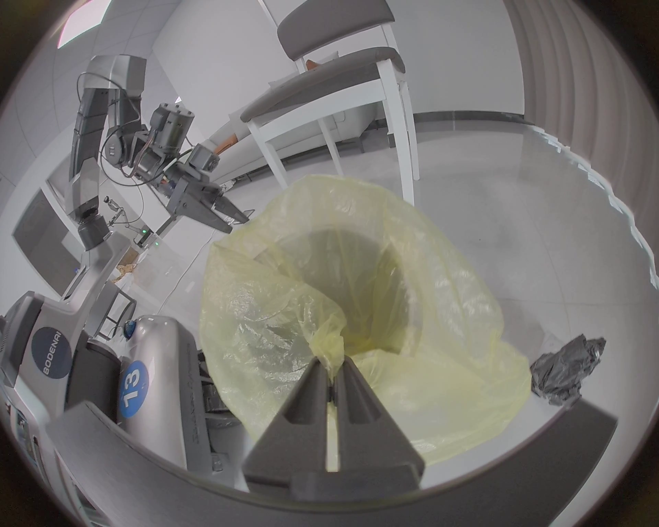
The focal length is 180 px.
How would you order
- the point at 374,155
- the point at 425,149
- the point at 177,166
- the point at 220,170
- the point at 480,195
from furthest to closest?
1. the point at 220,170
2. the point at 374,155
3. the point at 425,149
4. the point at 480,195
5. the point at 177,166

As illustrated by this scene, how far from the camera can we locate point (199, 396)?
200 mm

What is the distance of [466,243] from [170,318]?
70.9 centimetres

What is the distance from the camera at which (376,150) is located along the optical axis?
3.488 feet

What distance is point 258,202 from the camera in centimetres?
118.0

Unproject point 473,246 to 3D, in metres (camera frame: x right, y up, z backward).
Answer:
(0.375, 0.044, -0.380)

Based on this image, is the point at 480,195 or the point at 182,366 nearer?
the point at 182,366

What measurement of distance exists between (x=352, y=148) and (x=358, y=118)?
364 mm

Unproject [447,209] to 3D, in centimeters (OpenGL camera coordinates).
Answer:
(38.4, 17.6, -49.7)

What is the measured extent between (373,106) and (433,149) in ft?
2.746

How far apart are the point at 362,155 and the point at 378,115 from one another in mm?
805

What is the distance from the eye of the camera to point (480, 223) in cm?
41.3

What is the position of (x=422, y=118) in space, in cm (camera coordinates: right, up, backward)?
(87.5, 136.3, -126.3)

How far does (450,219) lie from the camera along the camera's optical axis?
467 millimetres

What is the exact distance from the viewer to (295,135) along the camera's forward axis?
3.609 feet

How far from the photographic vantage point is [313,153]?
159.0cm

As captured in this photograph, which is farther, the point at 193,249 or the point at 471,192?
the point at 193,249

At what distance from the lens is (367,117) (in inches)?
42.69

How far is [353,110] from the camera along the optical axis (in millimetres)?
861

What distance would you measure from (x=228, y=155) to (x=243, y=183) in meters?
0.478

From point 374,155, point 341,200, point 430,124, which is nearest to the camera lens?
point 341,200

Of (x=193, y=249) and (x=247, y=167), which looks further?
(x=247, y=167)

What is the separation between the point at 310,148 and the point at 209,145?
75.30 inches
